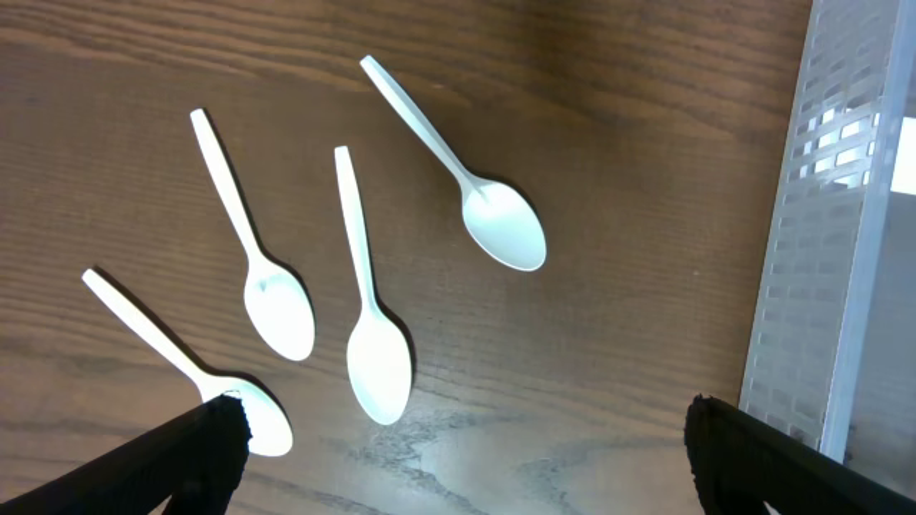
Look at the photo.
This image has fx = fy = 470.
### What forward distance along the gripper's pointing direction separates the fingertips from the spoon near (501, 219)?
Close to 19 cm.

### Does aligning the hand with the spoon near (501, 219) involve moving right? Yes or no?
yes

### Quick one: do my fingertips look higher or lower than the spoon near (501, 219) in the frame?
In the frame, the fingertips appear lower than the spoon near (501, 219).

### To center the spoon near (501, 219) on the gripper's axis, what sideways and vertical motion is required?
Go 2 cm right and 3 cm down.

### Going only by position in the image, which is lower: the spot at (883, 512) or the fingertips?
The spot at (883, 512) is lower in the image.

